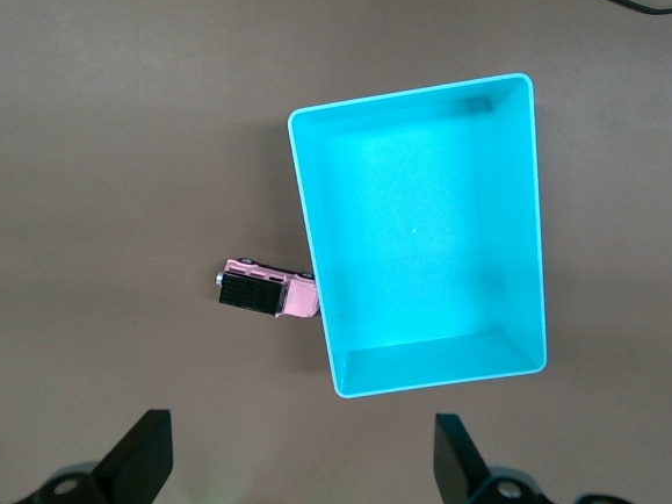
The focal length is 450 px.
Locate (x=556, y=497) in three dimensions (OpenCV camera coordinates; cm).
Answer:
(32.7, 36.4, 65.5)

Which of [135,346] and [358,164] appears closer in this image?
[358,164]

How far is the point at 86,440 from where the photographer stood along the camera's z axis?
649mm

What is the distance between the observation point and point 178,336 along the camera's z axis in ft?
2.004

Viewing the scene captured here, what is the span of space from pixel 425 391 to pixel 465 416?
70 millimetres

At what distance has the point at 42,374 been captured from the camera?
62.6cm

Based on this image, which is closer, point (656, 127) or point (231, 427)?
point (656, 127)

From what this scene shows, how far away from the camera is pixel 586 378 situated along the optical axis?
612 millimetres

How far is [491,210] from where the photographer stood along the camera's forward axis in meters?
0.555

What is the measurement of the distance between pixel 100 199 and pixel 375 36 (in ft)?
1.294

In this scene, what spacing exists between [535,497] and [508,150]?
45.6 cm

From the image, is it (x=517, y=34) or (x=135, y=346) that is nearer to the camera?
(x=517, y=34)

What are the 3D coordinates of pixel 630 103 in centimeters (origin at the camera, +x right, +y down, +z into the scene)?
(35.3, -17.7, 53.3)

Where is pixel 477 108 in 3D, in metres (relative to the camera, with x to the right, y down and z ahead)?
(0.167, -0.169, 0.529)

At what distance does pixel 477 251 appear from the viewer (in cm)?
57.2

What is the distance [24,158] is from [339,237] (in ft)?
1.337

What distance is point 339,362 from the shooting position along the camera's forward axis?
1.729ft

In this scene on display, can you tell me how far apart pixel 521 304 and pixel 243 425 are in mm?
414

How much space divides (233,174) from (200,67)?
130 mm

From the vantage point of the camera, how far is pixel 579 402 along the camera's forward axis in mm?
620

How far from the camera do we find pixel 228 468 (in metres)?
0.655
